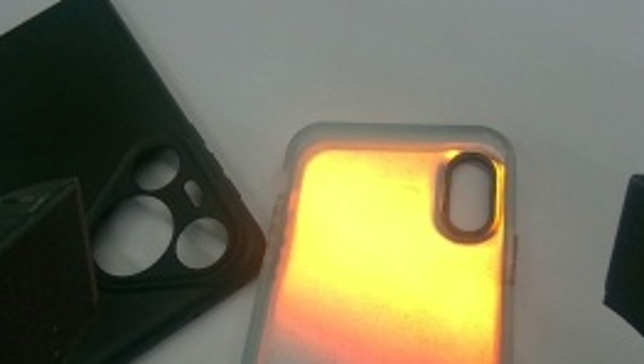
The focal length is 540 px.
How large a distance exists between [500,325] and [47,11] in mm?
227

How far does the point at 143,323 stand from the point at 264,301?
0.037m

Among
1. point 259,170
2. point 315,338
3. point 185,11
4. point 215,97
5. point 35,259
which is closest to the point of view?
point 35,259

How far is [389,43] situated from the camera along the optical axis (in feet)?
0.692

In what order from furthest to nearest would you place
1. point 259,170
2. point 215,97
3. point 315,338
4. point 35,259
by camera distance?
point 215,97, point 259,170, point 315,338, point 35,259

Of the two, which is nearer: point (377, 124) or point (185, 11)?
point (377, 124)

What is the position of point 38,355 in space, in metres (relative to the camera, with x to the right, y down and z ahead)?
(-0.038, 0.023, 0.070)

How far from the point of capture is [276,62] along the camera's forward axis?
21.5cm

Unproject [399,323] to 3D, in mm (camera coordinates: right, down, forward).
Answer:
(23, 42, 156)

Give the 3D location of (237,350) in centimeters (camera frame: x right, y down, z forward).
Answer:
(-2.6, 5.1, 16.0)

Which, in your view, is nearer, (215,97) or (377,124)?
(377,124)

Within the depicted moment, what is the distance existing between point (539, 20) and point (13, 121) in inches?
8.14

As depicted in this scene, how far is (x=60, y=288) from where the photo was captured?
7.6cm

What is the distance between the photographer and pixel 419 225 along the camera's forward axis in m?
0.170

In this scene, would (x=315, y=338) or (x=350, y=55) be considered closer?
(x=315, y=338)

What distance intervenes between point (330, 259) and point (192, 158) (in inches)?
2.31

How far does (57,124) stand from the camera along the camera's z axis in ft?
0.669

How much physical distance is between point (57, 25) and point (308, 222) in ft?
0.487

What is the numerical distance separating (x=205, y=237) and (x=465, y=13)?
131mm

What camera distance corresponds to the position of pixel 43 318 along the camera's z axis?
72mm

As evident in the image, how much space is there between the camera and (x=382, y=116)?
0.194m

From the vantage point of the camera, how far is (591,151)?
0.174 m

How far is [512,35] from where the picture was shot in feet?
0.665
